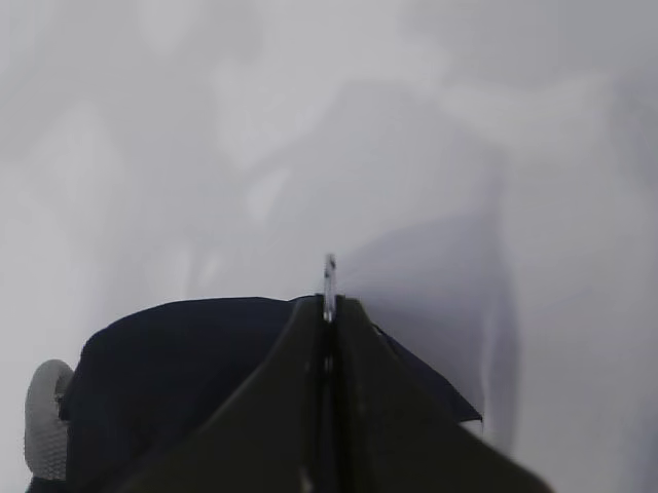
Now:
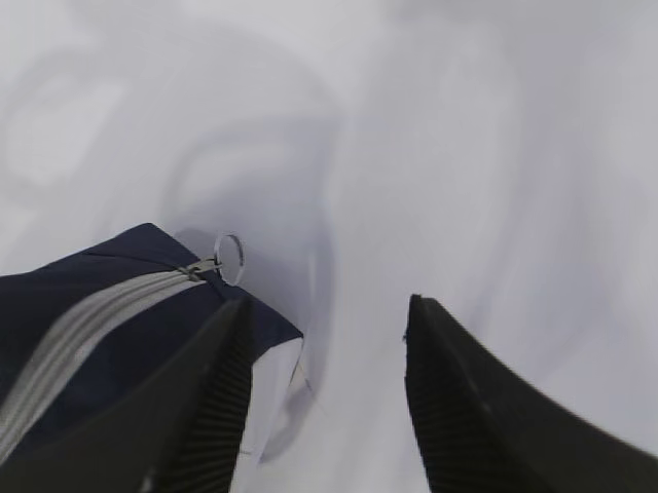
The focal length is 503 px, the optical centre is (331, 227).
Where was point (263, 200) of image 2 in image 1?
[414, 266]
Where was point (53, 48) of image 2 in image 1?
[206, 130]
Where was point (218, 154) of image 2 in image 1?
[364, 220]
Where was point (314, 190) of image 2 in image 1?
[470, 253]
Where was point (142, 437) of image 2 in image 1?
on the gripper
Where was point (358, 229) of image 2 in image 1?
[527, 296]
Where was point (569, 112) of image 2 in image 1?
out of view
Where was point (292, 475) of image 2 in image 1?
out of view
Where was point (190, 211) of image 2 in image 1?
[337, 279]
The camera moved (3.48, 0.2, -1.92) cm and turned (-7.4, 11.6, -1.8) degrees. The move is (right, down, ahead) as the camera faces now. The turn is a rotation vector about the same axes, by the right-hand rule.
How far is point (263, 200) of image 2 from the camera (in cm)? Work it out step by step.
Match in image 1: (414, 266)
Lens distortion: small
Without the rotation = (414, 266) rotated by (7.4, -11.6, 1.8) degrees = (311, 202)
Shift in x = 311 - 263 = 48 px
Pixels from centre = 311 - 331 = -20 px
Depth = (focal length * move right - pixels from centre * move ahead) / shift = (503 * 3.48 - (-20) * (-1.92)) / 48 = (1750.44 - 38.4) / 48 = 1712.04 / 48 = 35.7 cm
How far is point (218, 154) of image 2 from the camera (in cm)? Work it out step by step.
Match in image 1: (364, 220)
Lens distortion: small
Without the rotation = (364, 220) rotated by (7.4, -11.6, 1.8) degrees = (263, 153)
Shift in x = 263 - 218 = 45 px
Pixels from centre = 263 - 331 = -68 px
Depth = (focal length * move right - pixels from centre * move ahead) / shift = (503 * 3.48 - (-68) * (-1.92)) / 45 = (1750.44 - 130.56) / 45 = 1619.88 / 45 = 36.0 cm
